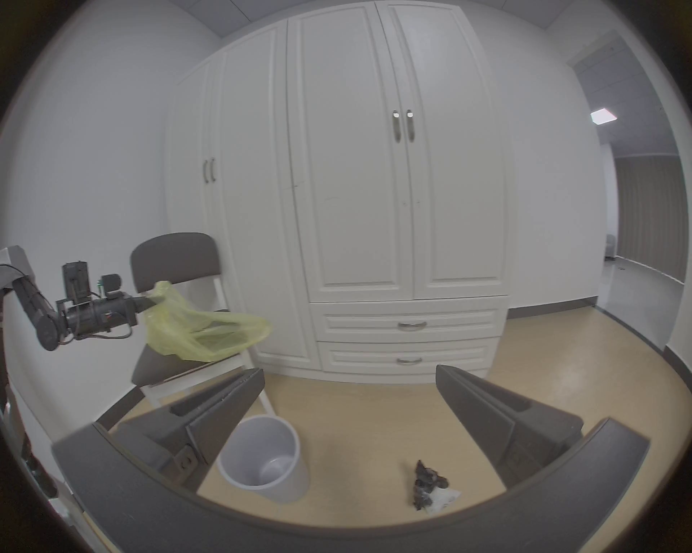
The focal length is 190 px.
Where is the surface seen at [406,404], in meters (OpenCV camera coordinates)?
(0.253, 0.545, 0.683)

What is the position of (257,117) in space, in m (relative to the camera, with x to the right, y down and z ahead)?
(-0.349, -0.622, 0.543)

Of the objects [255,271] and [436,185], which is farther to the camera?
[255,271]

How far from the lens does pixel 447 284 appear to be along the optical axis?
62.1 cm

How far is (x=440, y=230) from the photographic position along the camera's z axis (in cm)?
57.5

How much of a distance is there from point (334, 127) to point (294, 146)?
15.5 cm

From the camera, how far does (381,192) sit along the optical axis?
0.572 meters

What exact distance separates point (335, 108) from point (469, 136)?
462 millimetres

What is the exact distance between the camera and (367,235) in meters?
0.622

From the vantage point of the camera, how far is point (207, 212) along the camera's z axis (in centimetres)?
69.5

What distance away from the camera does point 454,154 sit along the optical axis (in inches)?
19.38

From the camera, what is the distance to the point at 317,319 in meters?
0.748

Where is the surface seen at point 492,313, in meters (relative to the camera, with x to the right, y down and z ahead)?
(0.568, 0.140, 0.611)

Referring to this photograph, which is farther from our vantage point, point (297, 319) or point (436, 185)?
point (297, 319)

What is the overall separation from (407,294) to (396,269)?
10.3 cm

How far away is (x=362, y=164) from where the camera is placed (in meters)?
0.554

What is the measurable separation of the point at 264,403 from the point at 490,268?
0.967 metres

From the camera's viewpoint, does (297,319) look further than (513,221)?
Yes

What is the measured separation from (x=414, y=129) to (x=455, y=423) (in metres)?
1.066

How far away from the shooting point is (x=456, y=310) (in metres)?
0.636

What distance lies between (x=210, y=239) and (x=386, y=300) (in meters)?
0.786
